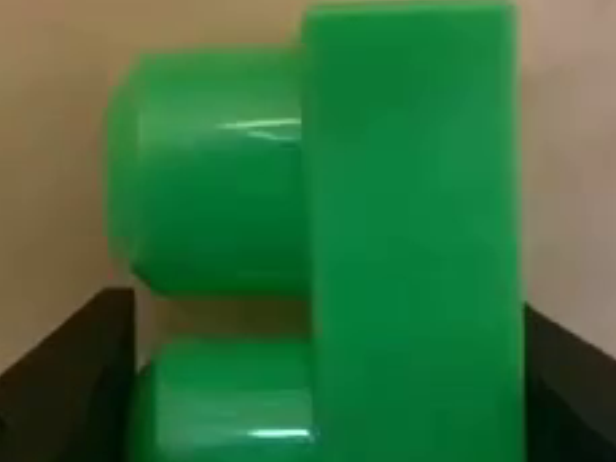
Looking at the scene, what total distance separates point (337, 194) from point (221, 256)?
0.01 metres

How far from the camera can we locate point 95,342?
3.40 inches

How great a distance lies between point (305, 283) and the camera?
87 mm

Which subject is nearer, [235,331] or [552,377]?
[552,377]

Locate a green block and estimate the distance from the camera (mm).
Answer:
[369, 323], 79 mm

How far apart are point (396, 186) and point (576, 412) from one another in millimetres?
23

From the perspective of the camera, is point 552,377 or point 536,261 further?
point 536,261

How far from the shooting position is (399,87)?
3.06 inches

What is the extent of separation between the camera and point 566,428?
74 mm

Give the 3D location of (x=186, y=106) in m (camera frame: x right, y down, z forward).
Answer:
(-0.012, -0.012, 0.084)

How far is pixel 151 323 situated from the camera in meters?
0.11

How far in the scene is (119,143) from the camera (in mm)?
86

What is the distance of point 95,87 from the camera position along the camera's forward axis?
0.10m

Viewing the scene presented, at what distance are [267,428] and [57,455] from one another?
0.02 metres

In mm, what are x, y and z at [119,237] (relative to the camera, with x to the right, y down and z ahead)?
(-19, 1, 88)

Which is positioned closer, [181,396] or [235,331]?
[181,396]

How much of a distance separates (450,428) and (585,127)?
0.178 ft

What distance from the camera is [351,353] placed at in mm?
80
